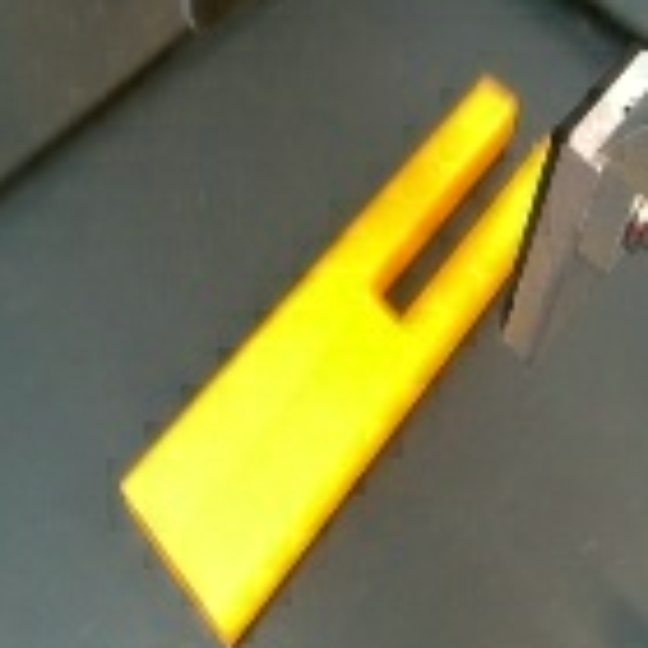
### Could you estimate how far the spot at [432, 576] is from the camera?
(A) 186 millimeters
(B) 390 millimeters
(A) 186 millimeters

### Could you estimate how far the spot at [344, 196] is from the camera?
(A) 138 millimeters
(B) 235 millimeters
(B) 235 millimeters

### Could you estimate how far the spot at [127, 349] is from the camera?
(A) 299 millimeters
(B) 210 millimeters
(B) 210 millimeters

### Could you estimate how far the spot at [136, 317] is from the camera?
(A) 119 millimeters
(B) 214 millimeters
(B) 214 millimeters

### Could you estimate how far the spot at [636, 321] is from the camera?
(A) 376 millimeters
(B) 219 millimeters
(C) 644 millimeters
(B) 219 millimeters

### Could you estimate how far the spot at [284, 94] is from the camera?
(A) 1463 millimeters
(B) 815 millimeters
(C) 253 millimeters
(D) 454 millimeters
(C) 253 millimeters

